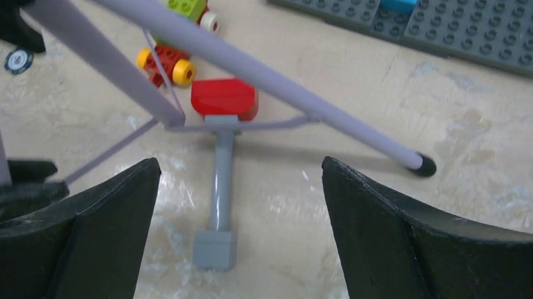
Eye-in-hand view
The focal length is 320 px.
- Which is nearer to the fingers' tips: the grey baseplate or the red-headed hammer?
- the red-headed hammer
